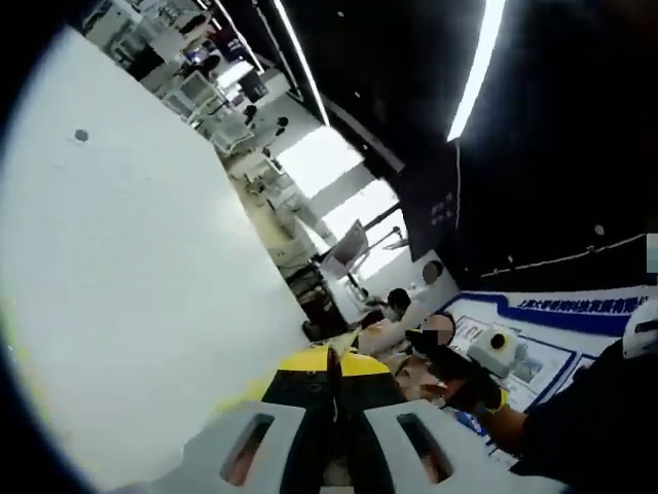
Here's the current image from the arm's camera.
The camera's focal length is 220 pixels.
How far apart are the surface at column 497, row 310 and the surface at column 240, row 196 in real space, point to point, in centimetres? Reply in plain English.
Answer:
The direct distance between the surface at column 497, row 310 and the surface at column 240, row 196 works out to 440.5 centimetres.
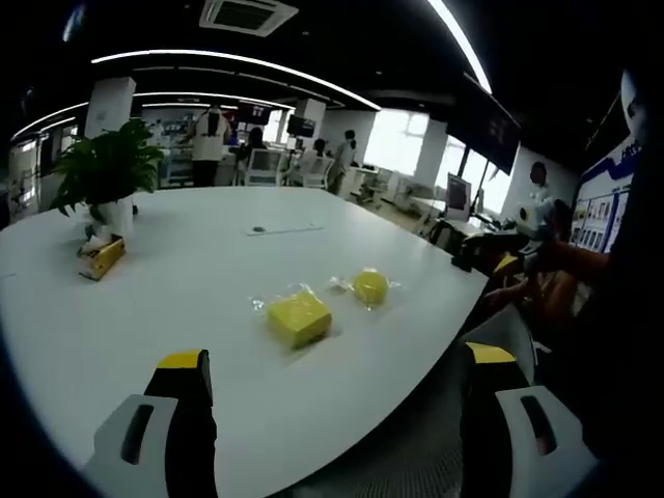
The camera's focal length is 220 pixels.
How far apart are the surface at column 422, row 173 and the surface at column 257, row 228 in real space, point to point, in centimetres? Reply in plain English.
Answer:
The direct distance between the surface at column 422, row 173 and the surface at column 257, row 228 works out to 494.6 centimetres.
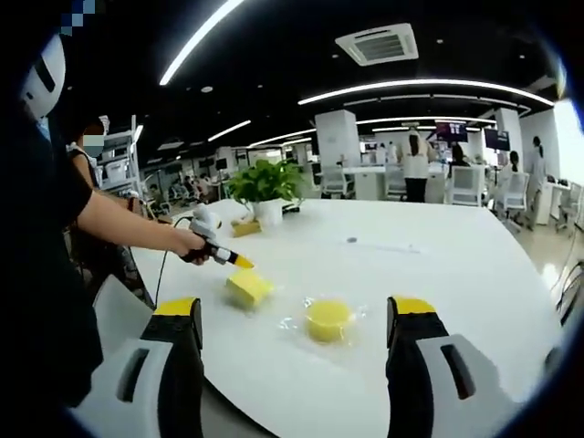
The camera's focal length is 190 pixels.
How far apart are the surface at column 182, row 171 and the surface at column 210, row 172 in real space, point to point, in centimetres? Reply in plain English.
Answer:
The direct distance between the surface at column 182, row 171 and the surface at column 210, row 172 works out to 98.8 centimetres.
